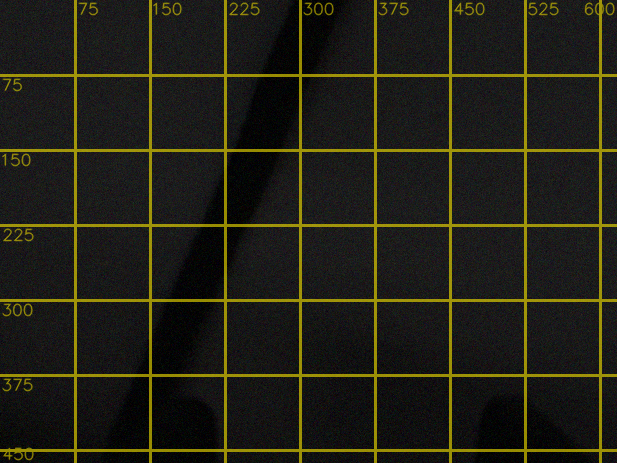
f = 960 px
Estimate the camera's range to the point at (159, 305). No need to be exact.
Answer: 16 cm
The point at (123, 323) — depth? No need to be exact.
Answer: 16 cm
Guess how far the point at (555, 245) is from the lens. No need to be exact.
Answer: 15 cm
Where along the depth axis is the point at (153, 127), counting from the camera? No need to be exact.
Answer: 15 cm
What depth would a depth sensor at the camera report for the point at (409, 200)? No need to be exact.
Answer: 15 cm
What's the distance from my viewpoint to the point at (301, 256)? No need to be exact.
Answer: 15 cm
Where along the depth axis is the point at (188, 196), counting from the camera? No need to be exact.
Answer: 15 cm
